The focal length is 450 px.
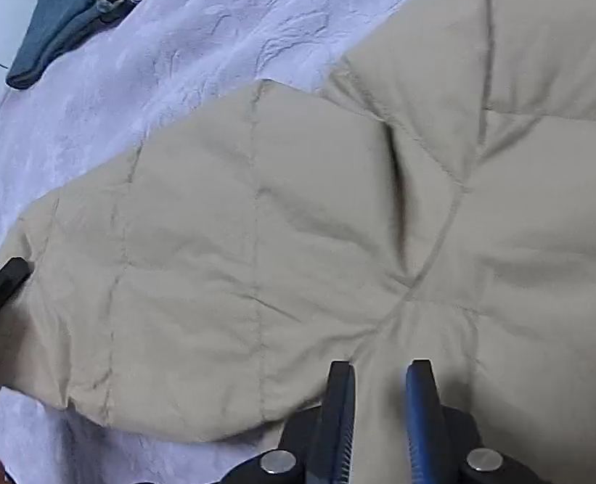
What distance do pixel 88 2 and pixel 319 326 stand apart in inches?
19.24

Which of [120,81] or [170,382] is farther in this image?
[120,81]

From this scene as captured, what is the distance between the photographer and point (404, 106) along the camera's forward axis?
0.170 metres

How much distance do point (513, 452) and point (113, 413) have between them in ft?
0.663

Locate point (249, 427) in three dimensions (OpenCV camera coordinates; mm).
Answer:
(-23, 79, 181)

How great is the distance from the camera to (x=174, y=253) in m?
0.225

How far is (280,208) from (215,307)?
0.054 metres

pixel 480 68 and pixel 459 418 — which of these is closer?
pixel 459 418

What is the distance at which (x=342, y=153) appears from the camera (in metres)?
0.177

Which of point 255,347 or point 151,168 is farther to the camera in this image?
point 151,168

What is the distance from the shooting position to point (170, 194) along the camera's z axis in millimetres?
237

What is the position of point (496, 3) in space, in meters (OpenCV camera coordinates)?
(0.072, -0.094, 0.141)

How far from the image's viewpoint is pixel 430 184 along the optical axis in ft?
0.522

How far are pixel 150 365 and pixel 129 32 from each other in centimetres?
33.2

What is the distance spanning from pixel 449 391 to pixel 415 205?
6.9 cm

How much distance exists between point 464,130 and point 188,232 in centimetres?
13.9

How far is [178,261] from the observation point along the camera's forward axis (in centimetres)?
22.2

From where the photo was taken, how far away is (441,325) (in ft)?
0.482

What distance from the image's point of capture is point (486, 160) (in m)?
0.147

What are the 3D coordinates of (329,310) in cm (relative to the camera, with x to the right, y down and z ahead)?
(1.2, 2.7, 17.1)

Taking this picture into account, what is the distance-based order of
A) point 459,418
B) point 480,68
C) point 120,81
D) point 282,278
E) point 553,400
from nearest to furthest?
point 459,418, point 553,400, point 480,68, point 282,278, point 120,81

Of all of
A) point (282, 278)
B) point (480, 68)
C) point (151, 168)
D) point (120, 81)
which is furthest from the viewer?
point (120, 81)

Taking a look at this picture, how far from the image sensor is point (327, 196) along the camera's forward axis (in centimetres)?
17.8
